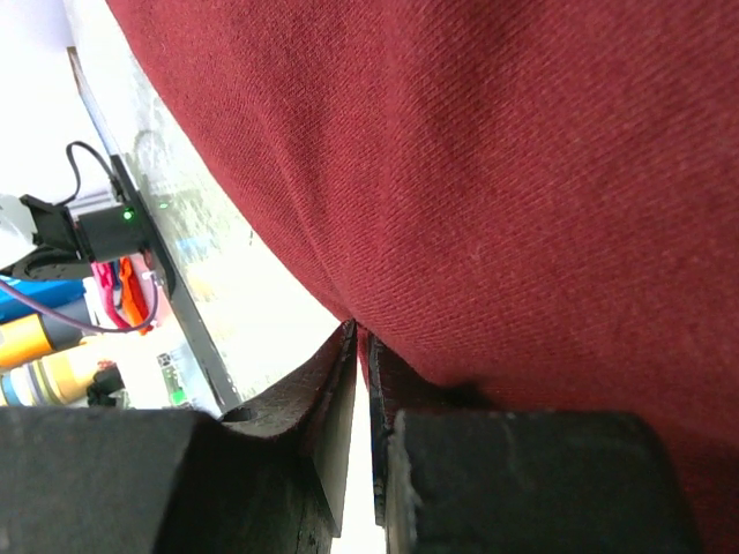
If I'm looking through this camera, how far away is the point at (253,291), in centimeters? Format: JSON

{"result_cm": 28.1}

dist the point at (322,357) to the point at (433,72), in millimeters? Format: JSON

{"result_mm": 72}

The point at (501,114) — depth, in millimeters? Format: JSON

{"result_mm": 66}

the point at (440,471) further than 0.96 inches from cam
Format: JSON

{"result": true}

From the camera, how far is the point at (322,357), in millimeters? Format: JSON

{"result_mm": 114}

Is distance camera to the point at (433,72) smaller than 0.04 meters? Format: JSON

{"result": false}

